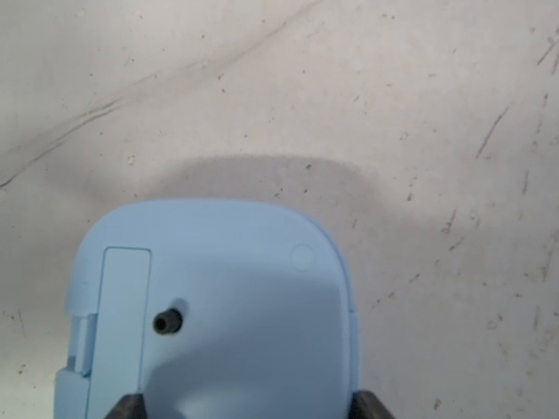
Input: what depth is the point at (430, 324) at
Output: 12.3 centimeters
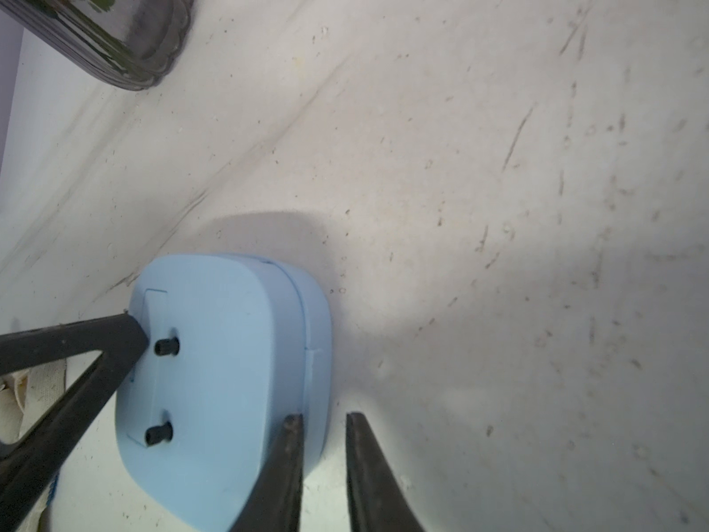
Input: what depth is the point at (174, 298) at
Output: 11.1 centimeters
